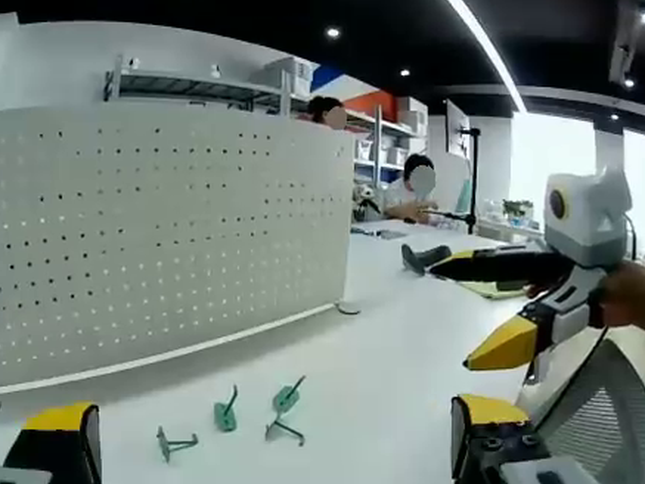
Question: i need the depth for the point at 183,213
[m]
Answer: 0.397 m

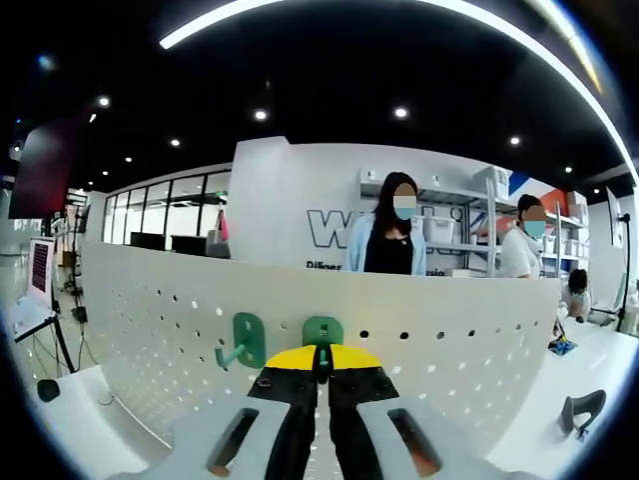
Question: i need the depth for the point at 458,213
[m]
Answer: 2.347 m

